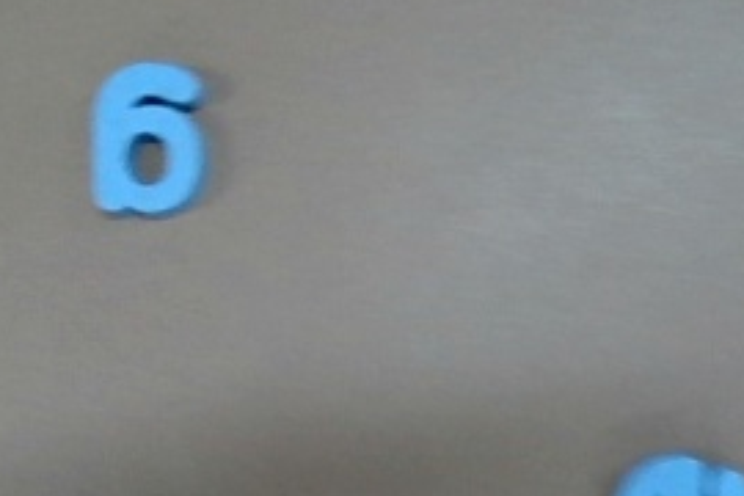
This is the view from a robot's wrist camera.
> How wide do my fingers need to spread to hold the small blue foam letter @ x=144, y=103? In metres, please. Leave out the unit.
0.02
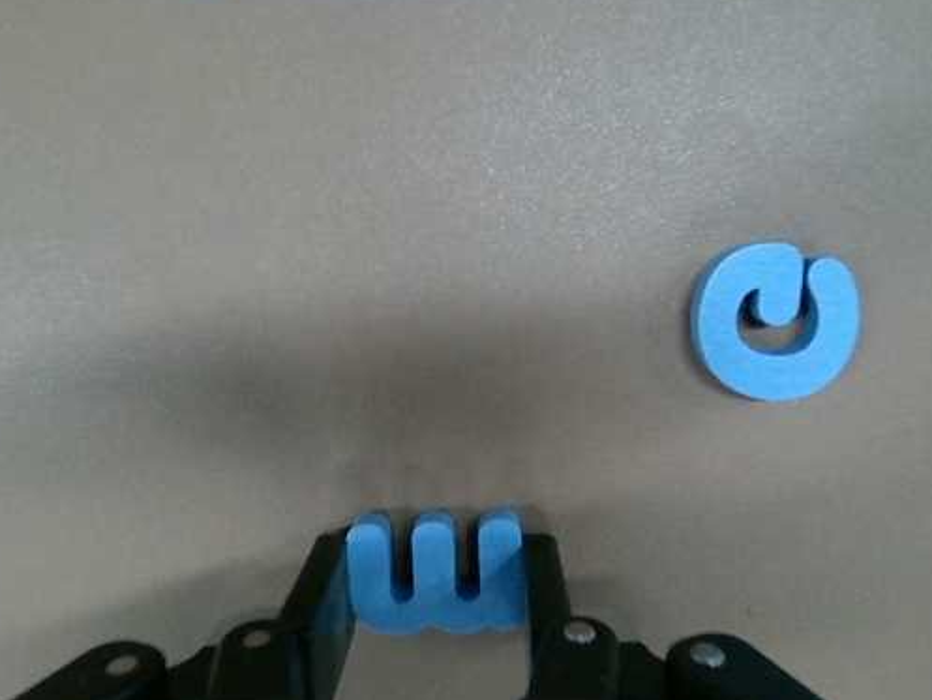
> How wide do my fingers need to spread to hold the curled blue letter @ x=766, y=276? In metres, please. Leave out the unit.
0.03
